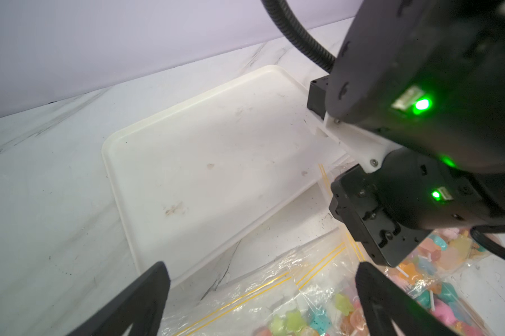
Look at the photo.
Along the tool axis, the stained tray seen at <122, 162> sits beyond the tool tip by 21.6 centimetres.
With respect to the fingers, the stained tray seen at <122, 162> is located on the left.
